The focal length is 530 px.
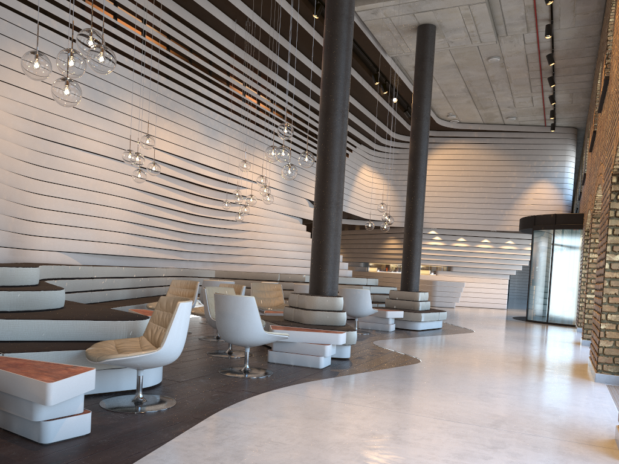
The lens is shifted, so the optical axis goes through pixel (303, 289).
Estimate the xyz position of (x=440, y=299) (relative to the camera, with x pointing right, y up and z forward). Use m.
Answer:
(4.72, -0.36, 18.35)

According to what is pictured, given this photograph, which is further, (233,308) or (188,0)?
(188,0)

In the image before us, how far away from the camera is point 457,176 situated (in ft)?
59.3

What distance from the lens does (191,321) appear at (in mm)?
9498

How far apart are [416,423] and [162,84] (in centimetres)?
748

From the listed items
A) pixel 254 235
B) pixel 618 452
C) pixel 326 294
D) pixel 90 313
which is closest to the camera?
pixel 618 452

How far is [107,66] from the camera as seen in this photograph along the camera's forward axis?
3169 mm

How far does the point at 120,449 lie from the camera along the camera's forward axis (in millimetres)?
2881

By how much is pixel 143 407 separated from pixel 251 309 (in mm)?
1464

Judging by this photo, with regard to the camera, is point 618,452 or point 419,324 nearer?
point 618,452

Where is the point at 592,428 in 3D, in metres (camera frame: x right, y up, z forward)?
(2.07, -1.00, 3.83)

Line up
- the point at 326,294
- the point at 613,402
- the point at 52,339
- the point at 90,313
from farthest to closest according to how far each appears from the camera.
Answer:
the point at 326,294, the point at 613,402, the point at 90,313, the point at 52,339

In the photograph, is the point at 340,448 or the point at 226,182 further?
the point at 226,182

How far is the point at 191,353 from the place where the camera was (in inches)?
241

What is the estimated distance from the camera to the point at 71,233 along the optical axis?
7.38 meters

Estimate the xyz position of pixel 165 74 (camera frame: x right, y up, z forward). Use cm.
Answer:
(-231, 360, 891)

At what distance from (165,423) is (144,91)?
21.8 feet

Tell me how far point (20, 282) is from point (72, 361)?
1.30 metres

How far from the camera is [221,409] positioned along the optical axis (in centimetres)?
379

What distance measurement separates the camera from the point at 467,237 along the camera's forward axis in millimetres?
18763

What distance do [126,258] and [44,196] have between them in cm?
205

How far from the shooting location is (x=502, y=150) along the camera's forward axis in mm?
17739

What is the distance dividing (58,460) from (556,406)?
380 centimetres
